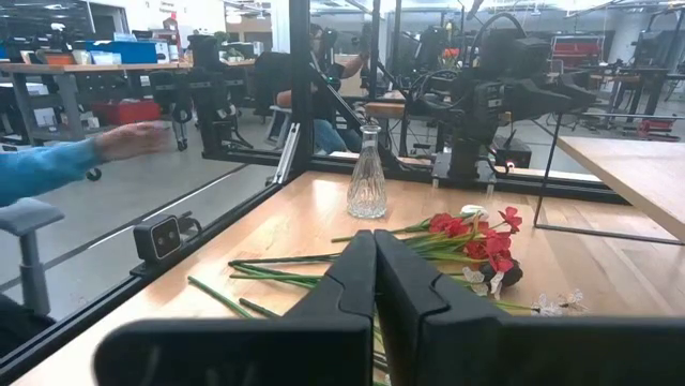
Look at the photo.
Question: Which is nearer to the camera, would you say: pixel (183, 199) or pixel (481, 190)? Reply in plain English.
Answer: Pixel (481, 190) is closer.

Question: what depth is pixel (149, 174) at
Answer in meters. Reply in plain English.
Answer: That's 3.21 metres.

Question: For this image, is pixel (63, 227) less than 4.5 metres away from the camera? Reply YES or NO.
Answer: YES.

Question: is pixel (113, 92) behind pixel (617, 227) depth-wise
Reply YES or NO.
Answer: YES.

